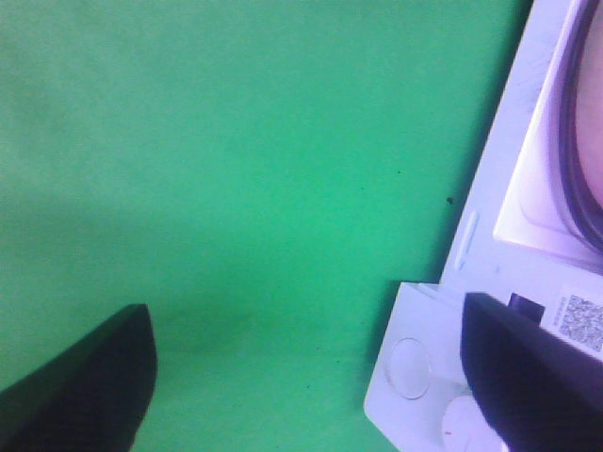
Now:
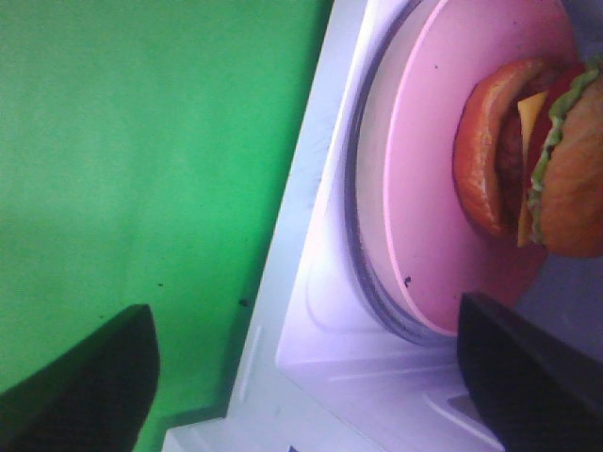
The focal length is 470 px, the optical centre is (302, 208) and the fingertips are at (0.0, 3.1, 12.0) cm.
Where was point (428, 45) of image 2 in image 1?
out of view
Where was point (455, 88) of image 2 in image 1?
out of view
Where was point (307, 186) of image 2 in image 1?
[526, 96]
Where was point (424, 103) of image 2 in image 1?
out of view
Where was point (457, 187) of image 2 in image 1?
out of view
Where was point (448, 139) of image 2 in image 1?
out of view
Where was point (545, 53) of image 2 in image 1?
out of view
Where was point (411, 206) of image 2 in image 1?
out of view
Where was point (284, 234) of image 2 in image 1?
[500, 137]
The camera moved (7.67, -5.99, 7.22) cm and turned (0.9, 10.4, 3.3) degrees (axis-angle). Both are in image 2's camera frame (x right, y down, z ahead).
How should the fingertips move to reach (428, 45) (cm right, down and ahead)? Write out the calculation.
In image 1: out of view, so can't triangulate
Depth: about 25.0 cm
Right of the camera = (x - centre x) * depth / focal length = (428 - 302) * 25.0 / 470 = 6.7 cm
Down from the camera = (y - centre y) * depth / focal length = (45 - 208) * 25.0 / 470 = -8.7 cm
From the fingertips = (right, down, depth) - fingertips = (6.7, -8.7, 25.0) - (0.0, 3.1, 12.0) = (6.7, -11.8, 13.0) cm
If I closed now, would that point be between the fingertips? no
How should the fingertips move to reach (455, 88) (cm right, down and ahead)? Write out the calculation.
In image 1: out of view, so can't triangulate
Depth: about 26.9 cm
Right of the camera = (x - centre x) * depth / focal length = (455 - 302) * 26.9 / 470 = 8.8 cm
Down from the camera = (y - centre y) * depth / focal length = (88 - 208) * 26.9 / 470 = -6.9 cm
From the fingertips = (right, down, depth) - fingertips = (8.8, -6.9, 26.9) - (0.0, 3.1, 12.0) = (8.8, -10.0, 14.9) cm
If I closed now, would that point be between the fingertips? no
